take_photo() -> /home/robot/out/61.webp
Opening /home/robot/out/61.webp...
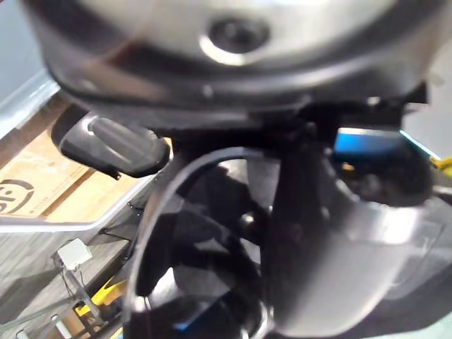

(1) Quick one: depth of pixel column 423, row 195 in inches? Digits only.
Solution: 1.7
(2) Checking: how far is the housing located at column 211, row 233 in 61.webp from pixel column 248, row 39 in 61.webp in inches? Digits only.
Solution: 2.9
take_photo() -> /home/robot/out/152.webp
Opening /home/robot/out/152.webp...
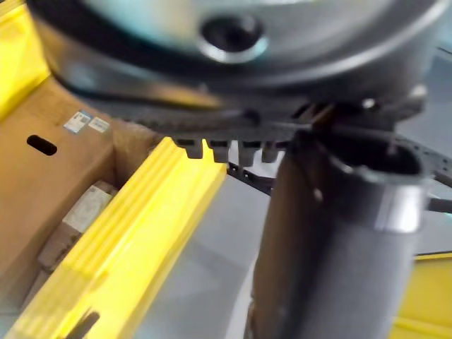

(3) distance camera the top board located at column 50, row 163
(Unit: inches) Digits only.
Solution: 18.0
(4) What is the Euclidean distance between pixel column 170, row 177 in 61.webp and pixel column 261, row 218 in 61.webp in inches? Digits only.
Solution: 1.6
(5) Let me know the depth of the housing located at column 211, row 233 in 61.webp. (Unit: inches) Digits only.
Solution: 3.6
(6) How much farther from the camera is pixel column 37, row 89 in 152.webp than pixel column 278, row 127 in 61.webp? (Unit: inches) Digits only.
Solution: 17.9
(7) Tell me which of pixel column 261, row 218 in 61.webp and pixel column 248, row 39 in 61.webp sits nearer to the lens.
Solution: pixel column 248, row 39 in 61.webp
